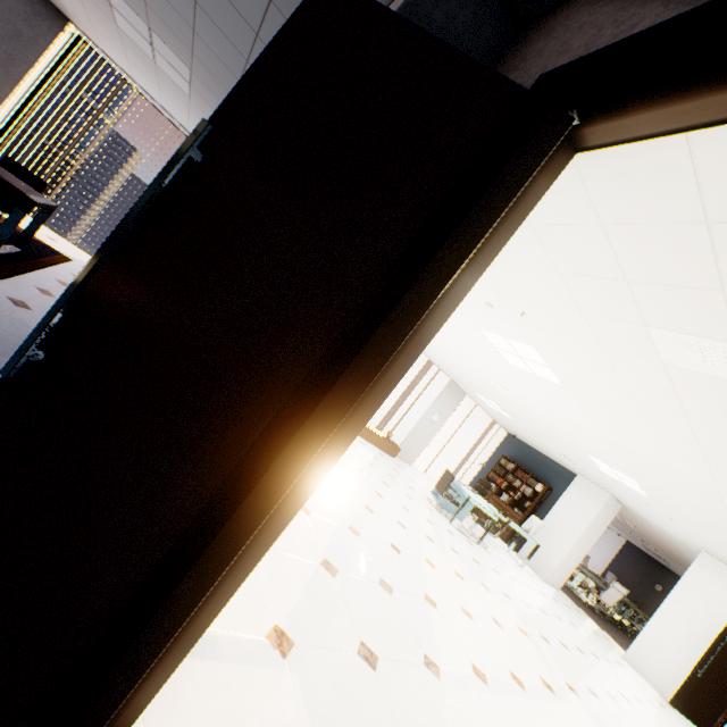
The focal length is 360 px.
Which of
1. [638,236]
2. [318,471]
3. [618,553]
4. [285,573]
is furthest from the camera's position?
[618,553]

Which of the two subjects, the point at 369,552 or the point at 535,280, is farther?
the point at 369,552

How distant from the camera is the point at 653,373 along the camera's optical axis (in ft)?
10.2

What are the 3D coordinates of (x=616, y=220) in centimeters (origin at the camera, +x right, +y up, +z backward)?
(140, 79, -201)

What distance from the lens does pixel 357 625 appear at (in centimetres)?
265

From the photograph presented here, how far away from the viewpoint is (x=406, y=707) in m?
2.27

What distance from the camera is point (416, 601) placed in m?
3.63

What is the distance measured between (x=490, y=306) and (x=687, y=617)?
29.4 feet

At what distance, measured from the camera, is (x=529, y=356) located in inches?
190

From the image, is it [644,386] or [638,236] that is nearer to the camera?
[638,236]

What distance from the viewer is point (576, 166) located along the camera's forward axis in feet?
6.18

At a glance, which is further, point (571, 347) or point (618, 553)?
point (618, 553)

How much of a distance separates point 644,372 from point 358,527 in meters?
3.32

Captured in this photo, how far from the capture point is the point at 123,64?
5.82 metres

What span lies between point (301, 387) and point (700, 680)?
11.1 metres

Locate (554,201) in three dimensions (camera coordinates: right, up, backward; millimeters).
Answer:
(1154, 976, -2191)

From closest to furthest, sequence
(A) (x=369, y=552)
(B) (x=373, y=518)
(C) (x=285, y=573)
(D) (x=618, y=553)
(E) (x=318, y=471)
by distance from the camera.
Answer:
(E) (x=318, y=471)
(C) (x=285, y=573)
(A) (x=369, y=552)
(B) (x=373, y=518)
(D) (x=618, y=553)

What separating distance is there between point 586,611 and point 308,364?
43.5 ft

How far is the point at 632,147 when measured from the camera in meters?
1.61

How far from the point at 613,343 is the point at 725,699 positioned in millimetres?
9230

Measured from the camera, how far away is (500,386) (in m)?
7.63

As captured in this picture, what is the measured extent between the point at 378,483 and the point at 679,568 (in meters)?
15.2

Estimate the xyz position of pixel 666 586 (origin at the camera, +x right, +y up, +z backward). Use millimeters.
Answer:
(14119, -10410, -16953)
